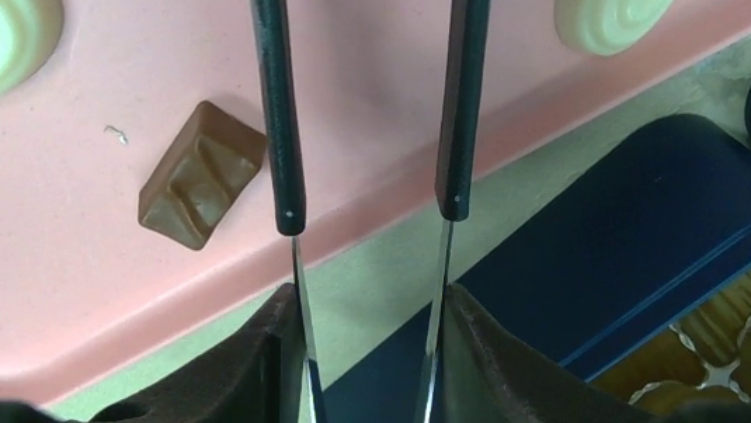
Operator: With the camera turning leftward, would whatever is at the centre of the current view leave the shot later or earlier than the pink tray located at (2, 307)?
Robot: earlier
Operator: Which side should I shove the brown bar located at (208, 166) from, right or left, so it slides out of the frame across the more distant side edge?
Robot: left
